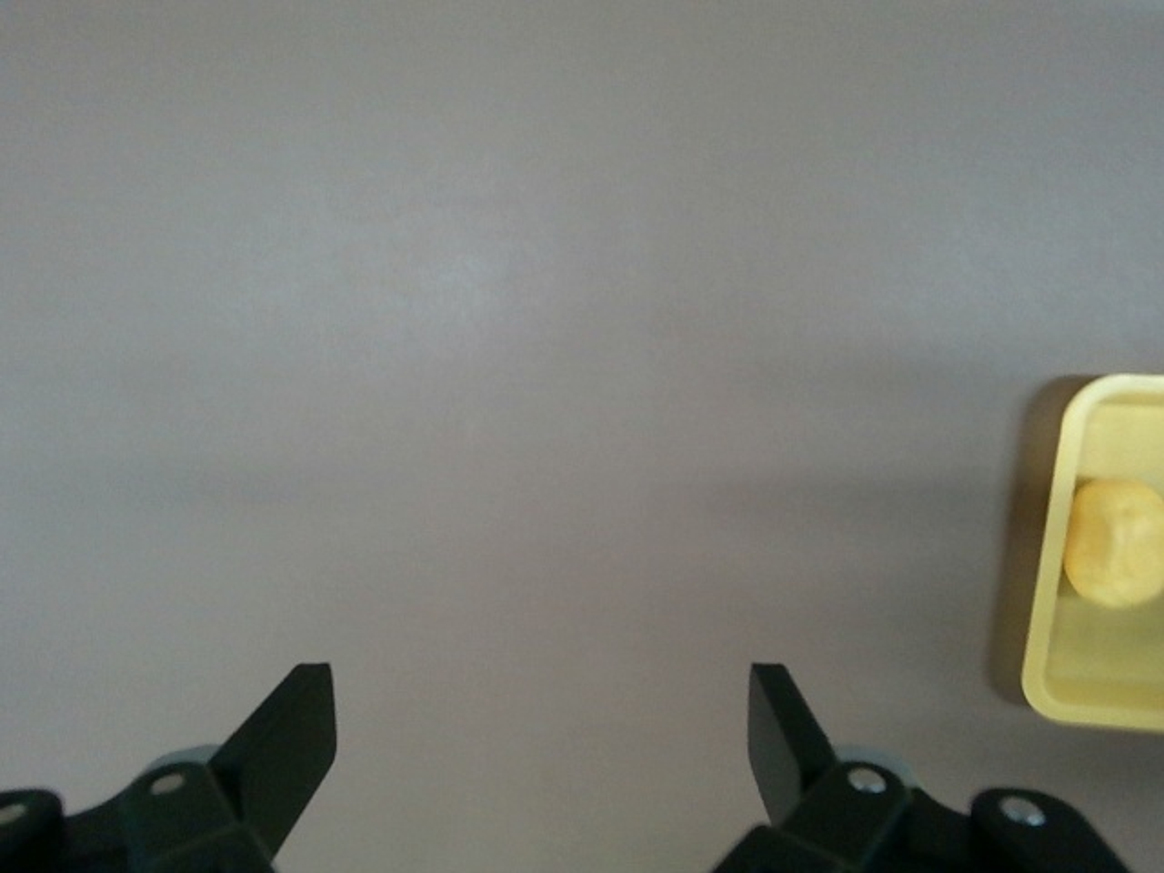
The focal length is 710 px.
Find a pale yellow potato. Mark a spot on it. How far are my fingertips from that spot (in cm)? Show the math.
Where the fingertips would meet: at (543, 710), depth ≈ 16.4 cm
Pale yellow potato: at (1113, 553), depth ≈ 47.8 cm
Forward = object depth − fingertip depth = 47.8 − 16.4 = 31.4 cm
Right of the fingertips ≈ 37.1 cm
Down from the fingertips ≈ 1.3 cm
Straight-line distance = √(forward² + right² + down²) = √(31.4² + 37.1² + 1.3²) = 48.6 cm
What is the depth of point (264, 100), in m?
0.545
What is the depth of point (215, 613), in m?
0.620
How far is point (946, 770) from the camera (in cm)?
55.8
